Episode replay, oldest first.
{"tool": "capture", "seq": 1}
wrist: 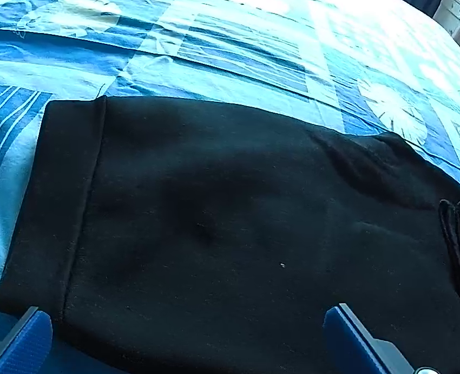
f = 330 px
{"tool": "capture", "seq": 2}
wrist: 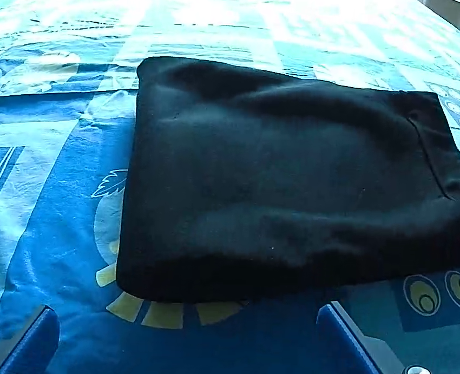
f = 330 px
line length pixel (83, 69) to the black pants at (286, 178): 0.319 meters
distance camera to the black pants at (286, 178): 0.209 meters
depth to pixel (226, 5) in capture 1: 0.462 meters
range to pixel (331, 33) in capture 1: 0.525 meters
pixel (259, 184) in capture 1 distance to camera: 0.199 meters
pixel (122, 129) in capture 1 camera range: 0.199 meters
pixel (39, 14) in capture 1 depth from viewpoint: 0.325 meters
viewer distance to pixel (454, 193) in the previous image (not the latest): 0.298 meters
